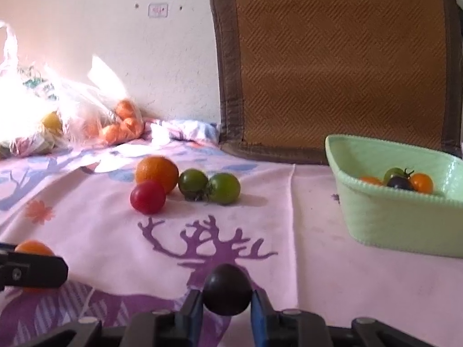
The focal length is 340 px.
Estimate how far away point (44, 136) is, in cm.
42.7
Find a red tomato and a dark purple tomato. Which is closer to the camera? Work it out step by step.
Red tomato: pixel (147, 196), depth ≈ 27.3 cm
Dark purple tomato: pixel (227, 289), depth ≈ 13.2 cm
Compare the depths: 13.2 < 27.3
Closer: dark purple tomato
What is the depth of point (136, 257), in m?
0.223
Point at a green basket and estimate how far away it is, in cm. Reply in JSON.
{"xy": [431, 222], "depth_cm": 21.1}
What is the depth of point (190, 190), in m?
0.300
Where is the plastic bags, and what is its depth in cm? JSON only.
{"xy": [7, 117], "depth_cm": 43.7}
